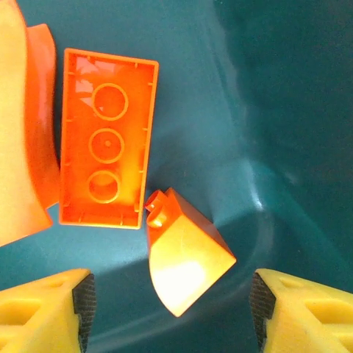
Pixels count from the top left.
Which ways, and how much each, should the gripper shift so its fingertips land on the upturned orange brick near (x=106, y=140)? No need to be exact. left 2 centimetres / up 4 centimetres / forward 3 centimetres
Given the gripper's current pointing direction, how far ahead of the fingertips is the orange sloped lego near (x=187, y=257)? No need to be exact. 1 centimetre
